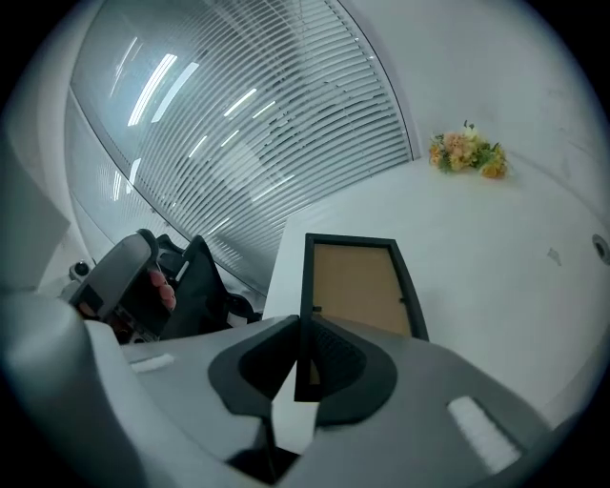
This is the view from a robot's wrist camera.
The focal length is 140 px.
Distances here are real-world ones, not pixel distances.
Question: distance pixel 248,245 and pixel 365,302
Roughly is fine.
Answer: The estimated distance from pixel 365,302 to pixel 248,245 is 70cm.

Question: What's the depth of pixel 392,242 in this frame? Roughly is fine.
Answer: The distance from the camera to pixel 392,242 is 13cm.

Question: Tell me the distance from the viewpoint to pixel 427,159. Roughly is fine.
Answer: The distance between the camera and pixel 427,159 comes out to 34cm.

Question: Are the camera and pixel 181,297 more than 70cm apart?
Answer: No

